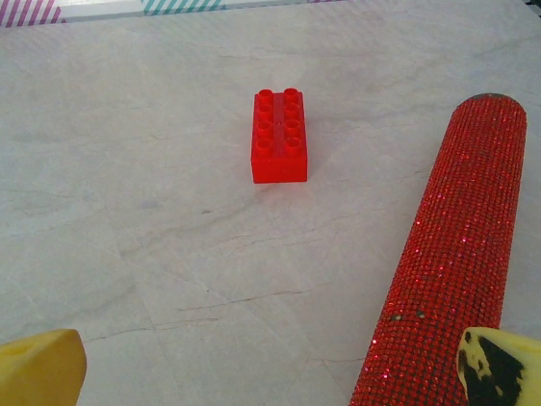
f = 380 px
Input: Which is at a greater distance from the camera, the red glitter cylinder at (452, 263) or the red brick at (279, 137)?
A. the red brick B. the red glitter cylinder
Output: A. the red brick
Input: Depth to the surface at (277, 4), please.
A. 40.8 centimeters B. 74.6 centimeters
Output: A. 40.8 centimeters
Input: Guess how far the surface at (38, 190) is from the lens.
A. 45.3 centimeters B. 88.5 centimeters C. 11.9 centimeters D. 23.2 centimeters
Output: D. 23.2 centimeters
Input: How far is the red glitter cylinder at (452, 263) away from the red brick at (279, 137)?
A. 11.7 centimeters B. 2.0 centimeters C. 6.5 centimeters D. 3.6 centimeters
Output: A. 11.7 centimeters
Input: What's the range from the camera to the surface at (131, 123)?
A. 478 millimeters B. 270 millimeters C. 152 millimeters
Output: B. 270 millimeters
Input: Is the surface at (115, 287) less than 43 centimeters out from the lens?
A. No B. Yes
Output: B. Yes
